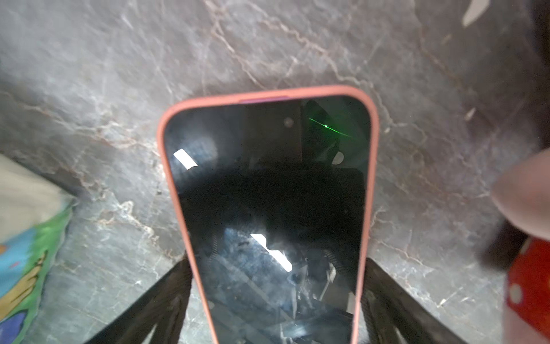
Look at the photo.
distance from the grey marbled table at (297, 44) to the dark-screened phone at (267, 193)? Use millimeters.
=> 51 mm
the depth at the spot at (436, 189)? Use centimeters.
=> 8.6 cm
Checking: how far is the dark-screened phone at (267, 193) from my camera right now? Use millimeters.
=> 74 mm
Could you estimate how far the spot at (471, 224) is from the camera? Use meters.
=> 0.092 m
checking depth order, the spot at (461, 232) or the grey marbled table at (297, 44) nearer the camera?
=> The grey marbled table at (297, 44)
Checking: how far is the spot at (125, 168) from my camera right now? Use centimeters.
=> 7.9 cm
